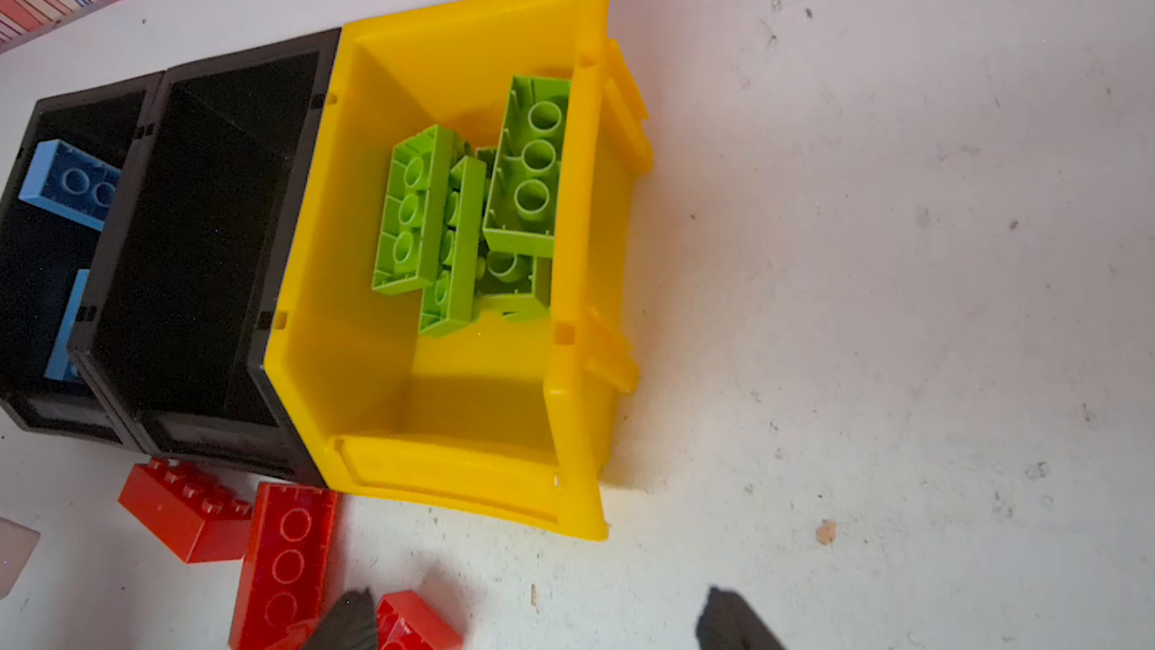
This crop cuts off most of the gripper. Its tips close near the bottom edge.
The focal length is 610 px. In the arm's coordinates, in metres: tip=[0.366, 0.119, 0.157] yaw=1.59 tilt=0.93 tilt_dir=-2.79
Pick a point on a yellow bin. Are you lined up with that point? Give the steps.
Yellow bin: pixel (470, 421)
Spot straight below the gripper: (706, 586)
Offset right in the picture ≈ -0.097 m
Offset up in the picture ≈ 0.060 m
Picture right, in the arm's axes = (cos(yaw), sin(yaw)) = (cos(1.59), sin(1.59)) = (-0.019, 1.000)
Picture up, in the arm's axes = (-sin(yaw), cos(yaw)) = (-1.000, -0.019)
Move = offset right × picture right + offset up × picture up = -0.097 × (-0.019, 1.000) + 0.060 × (-1.000, -0.019) = (-0.058, -0.098) m
New position = tip + move = (0.366, 0.119) + (-0.058, -0.098) = (0.308, 0.021) m
Length of the move = √((-0.058)² + (-0.098)²) = 0.114 m
Lined up (within 0.02 m)? 0.114 ≥ 0.02, so no
